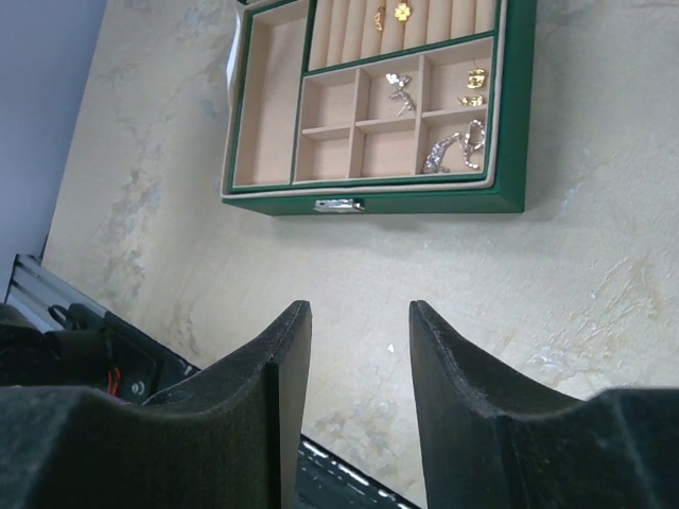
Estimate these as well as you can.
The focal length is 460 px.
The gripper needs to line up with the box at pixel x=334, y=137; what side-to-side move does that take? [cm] 2.0 cm to the left
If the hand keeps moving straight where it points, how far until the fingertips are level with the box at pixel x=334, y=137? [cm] 20.1 cm
